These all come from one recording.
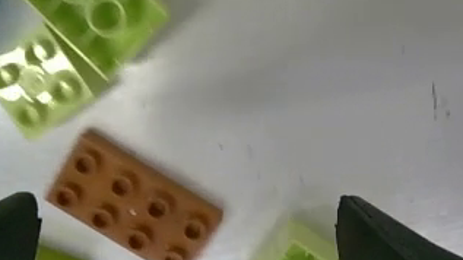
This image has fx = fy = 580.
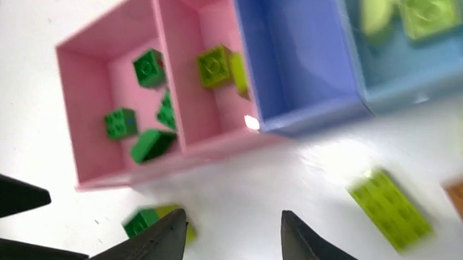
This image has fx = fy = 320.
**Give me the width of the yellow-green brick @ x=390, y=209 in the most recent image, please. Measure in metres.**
0.032m

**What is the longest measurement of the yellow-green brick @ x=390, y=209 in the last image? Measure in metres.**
0.062m

